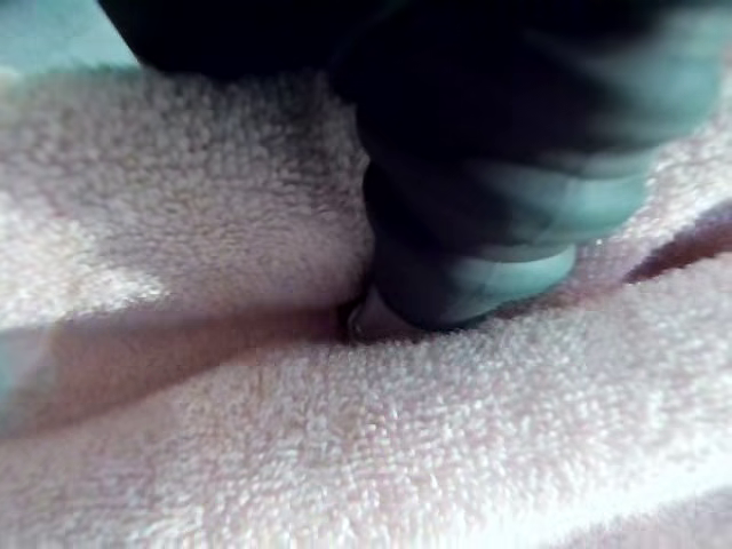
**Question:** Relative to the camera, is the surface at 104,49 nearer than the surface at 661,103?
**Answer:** no

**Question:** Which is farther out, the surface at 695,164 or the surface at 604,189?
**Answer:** That's the surface at 604,189.

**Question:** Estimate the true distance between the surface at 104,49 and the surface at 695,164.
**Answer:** Estimated: 7.1 inches.

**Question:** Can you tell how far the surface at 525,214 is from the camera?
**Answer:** The surface at 525,214 sits about 2.6 inches away.

